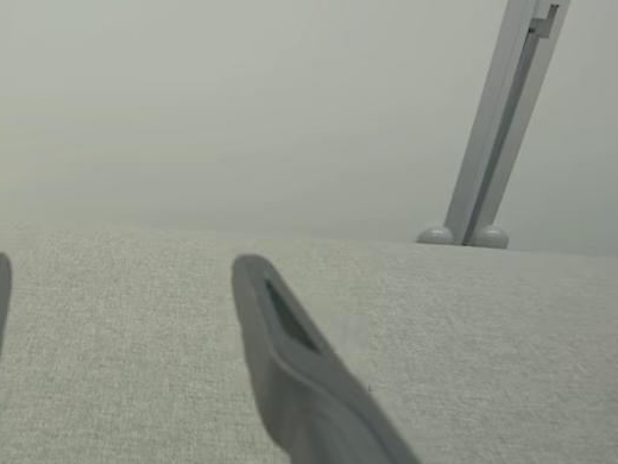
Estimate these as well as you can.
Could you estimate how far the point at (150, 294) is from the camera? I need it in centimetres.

Approx. 34.8 cm.

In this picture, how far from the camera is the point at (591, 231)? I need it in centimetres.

Approx. 83.6 cm.

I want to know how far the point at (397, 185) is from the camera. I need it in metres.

Approx. 0.763 m.

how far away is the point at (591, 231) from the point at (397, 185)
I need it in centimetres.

Approx. 25.3 cm.

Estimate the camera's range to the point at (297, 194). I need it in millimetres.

Approx. 754 mm.

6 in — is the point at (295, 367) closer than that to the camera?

Yes.

